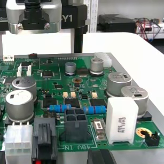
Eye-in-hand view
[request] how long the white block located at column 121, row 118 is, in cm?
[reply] approx. 2.7 centimetres
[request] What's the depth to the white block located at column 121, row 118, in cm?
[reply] approx. 11.7 centimetres
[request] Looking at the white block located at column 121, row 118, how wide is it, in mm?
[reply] approx. 17 millimetres
